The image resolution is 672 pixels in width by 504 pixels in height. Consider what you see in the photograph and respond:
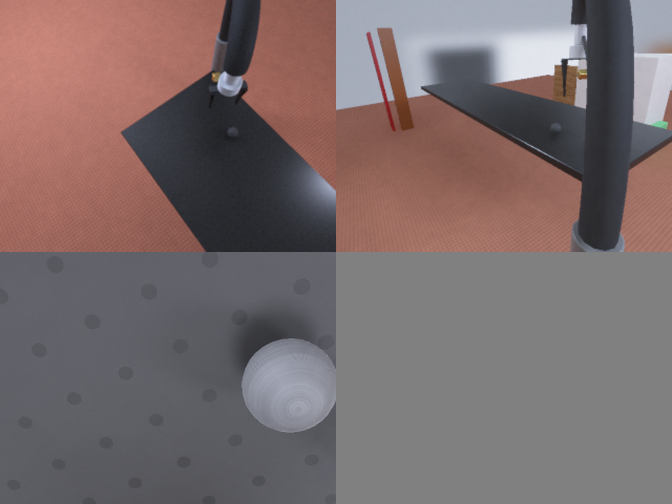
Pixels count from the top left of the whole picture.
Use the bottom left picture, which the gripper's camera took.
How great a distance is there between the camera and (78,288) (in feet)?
0.81

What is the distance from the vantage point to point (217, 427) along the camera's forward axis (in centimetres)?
28.2

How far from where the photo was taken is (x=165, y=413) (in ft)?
0.91

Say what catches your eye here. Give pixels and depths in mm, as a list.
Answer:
- ball (290, 385): 224 mm

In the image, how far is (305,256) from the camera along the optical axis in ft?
0.79

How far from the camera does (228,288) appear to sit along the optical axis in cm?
24.7
